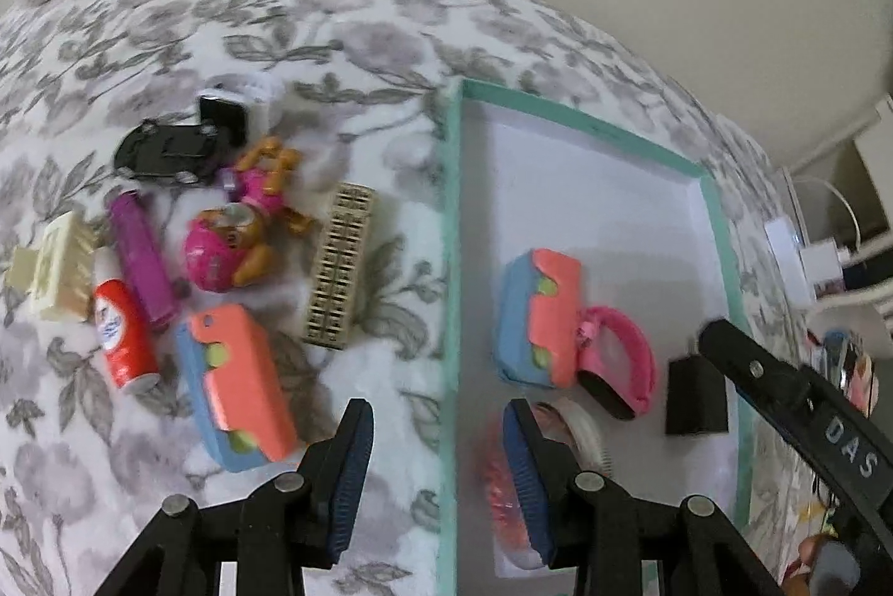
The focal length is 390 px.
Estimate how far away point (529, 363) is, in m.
0.178
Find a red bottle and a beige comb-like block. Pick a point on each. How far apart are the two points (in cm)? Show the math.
Red bottle: pixel (123, 338), depth ≈ 13.0 cm
Beige comb-like block: pixel (340, 265), depth ≈ 17.2 cm
Gap across the image ≈ 10.1 cm
Depth gap = 17.2 − 13.0 = 4.2 cm
Distance = √(gap across the image² + depth gap²) = √(10.1² + 4.2²) = 10.9 cm
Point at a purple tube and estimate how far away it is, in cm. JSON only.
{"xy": [141, 256], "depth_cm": 15.0}
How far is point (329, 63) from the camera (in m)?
0.219
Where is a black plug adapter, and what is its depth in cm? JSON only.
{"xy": [695, 398], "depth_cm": 19.3}
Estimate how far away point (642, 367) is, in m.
0.202
